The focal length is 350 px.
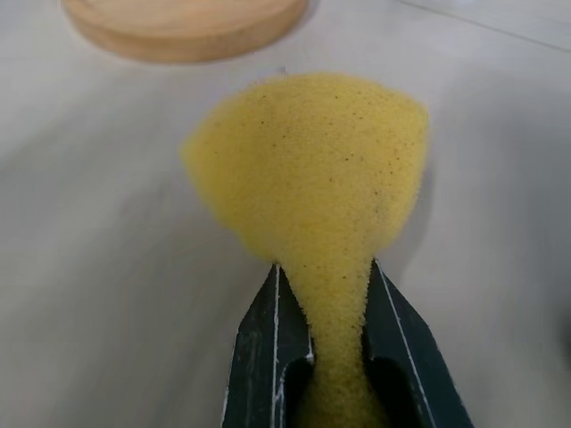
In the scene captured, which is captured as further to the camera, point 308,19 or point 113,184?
point 308,19

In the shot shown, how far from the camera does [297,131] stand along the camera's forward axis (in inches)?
3.67

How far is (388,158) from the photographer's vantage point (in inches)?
3.61

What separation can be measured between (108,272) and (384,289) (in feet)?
0.26

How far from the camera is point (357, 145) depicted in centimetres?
9.1

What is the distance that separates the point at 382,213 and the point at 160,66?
13.0 centimetres

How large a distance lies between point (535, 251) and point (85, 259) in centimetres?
13.4

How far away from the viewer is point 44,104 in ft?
0.47

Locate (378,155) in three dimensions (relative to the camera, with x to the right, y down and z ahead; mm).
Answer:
(25, -15, 91)

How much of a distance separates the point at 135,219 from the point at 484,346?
0.10 m

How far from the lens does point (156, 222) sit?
0.11m

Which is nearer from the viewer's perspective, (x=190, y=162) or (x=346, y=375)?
(x=346, y=375)

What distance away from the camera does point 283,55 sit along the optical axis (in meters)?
0.16

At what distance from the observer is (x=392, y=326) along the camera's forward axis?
62mm

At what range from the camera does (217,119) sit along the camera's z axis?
0.11m

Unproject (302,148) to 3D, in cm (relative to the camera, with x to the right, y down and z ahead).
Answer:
(0.5, -1.7, 8.9)

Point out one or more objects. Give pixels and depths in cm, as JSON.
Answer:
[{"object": "yellow sponge", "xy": [313, 177], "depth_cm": 8.3}]

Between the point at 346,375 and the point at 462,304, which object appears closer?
the point at 346,375
